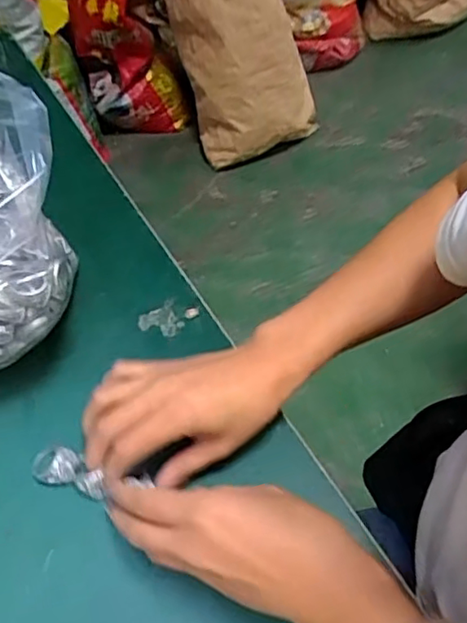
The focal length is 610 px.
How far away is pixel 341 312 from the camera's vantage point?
0.40 m

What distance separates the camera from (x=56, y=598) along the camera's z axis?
0.35 metres

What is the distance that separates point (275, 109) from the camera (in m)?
1.67

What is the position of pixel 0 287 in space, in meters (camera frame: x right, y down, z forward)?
(-0.138, -0.013, 0.367)

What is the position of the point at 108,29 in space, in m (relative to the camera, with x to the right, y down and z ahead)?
(-0.311, -0.699, 1.607)

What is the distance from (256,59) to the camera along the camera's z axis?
61.65 inches

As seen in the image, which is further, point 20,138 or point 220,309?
point 220,309

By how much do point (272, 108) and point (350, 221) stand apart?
14.12 inches

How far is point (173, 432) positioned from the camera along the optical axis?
13.93 inches

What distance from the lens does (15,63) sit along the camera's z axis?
719 mm

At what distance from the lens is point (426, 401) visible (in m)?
1.23

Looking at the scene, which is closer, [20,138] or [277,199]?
[20,138]

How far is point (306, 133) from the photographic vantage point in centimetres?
180.1

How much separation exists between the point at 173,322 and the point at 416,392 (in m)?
0.88

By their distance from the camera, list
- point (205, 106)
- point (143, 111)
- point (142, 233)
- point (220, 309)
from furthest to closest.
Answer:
1. point (143, 111)
2. point (205, 106)
3. point (220, 309)
4. point (142, 233)

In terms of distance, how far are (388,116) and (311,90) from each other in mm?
314

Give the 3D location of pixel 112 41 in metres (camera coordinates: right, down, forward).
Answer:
(-0.307, -0.682, 1.635)

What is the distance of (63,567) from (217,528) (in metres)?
0.13

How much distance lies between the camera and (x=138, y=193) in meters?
1.63

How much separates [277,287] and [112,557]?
46.41 inches

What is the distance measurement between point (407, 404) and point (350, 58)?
126.8cm

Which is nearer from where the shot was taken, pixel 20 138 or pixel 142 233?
pixel 20 138

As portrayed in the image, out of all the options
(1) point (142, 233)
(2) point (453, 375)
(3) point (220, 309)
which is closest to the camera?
(1) point (142, 233)
